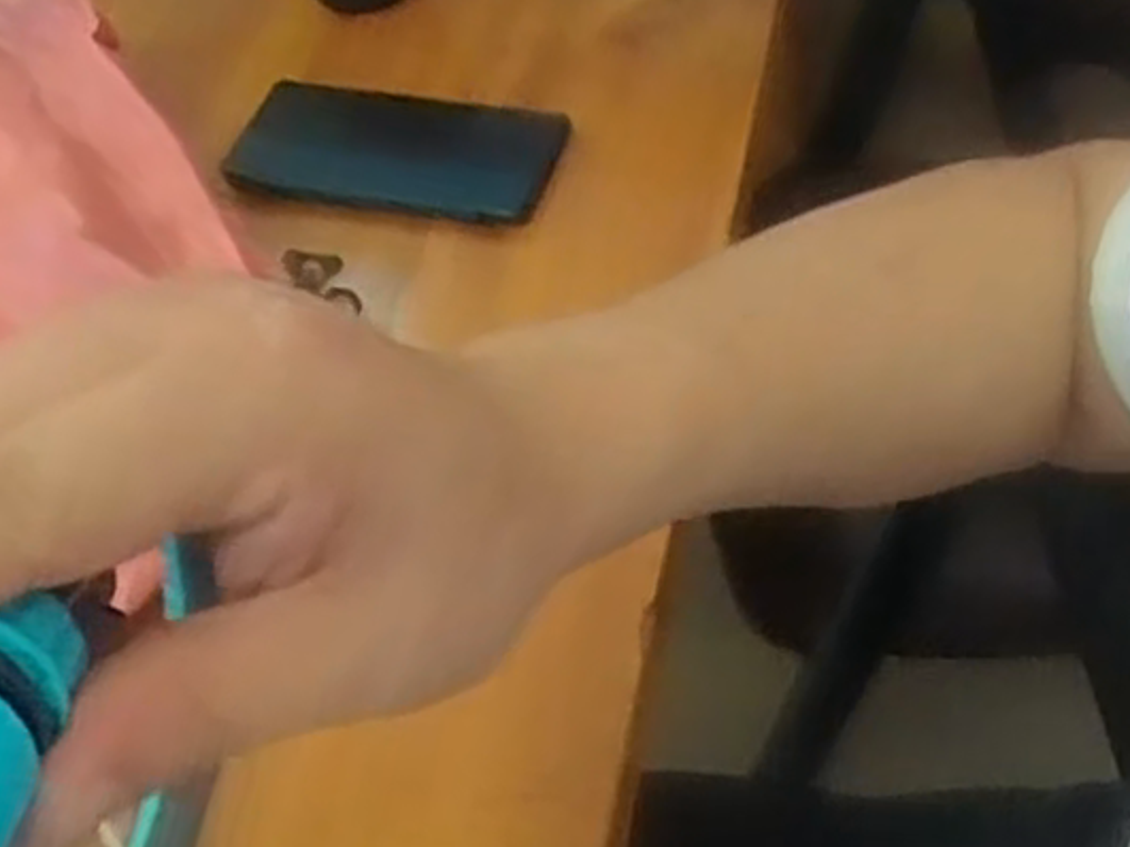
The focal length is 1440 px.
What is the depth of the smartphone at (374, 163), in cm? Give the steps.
Edges: (237, 137), (553, 176)
Real size across the view ≈ 16.3 cm
Apparent size = √((553 - 237)² + (176 - 137)²) = 318 px
Distance from the camera = focal length · real size / apparent size = 1440 · 16.3 / 318 = 73.8 cm
